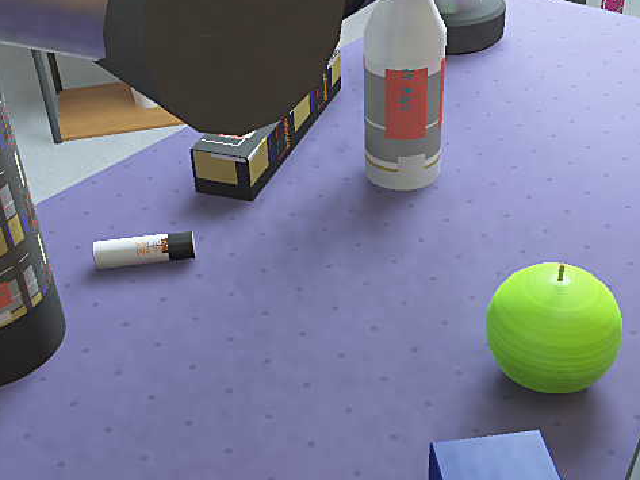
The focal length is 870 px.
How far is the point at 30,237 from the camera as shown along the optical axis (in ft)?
1.561

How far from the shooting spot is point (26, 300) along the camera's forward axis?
481 millimetres

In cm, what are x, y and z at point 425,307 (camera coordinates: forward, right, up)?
(53.5, 6.5, -4.2)

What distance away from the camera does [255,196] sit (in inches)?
25.23

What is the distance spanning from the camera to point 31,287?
1.585 ft

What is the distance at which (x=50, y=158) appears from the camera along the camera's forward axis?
202.0 cm

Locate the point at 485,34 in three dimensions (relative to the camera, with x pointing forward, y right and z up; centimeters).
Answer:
(82.8, 15.7, 19.5)

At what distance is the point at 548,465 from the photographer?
1.274 ft

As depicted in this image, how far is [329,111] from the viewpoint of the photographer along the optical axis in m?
0.752

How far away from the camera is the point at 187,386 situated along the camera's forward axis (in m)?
0.489

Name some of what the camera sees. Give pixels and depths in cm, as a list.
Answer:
- battery [144, 249]: 57.2 cm
- bottle [403, 89]: 59.8 cm
